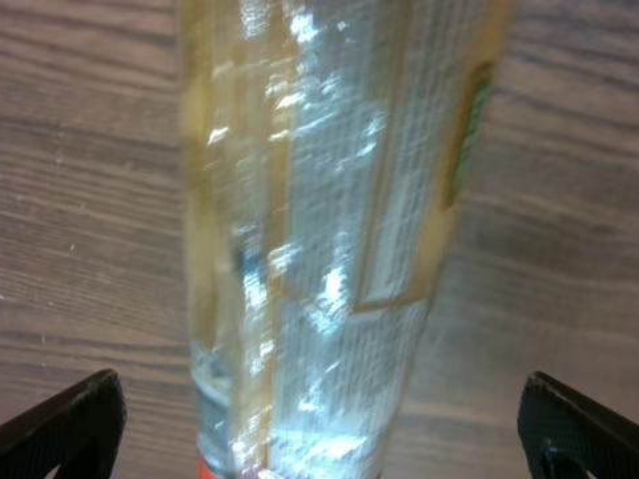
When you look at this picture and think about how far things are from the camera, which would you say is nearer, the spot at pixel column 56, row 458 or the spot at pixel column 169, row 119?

Should be the spot at pixel column 56, row 458.

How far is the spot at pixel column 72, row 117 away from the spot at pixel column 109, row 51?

About 29mm.

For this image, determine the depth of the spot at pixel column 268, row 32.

The camera is 119mm from the spot at pixel column 268, row 32.

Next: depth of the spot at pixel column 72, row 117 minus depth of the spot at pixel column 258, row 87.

The spot at pixel column 72, row 117 is 24mm farther back.

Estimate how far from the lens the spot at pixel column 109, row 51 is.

136mm from the camera.

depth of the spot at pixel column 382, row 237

I'd estimate 139mm.

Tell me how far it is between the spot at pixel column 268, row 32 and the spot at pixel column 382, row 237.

69mm or so.

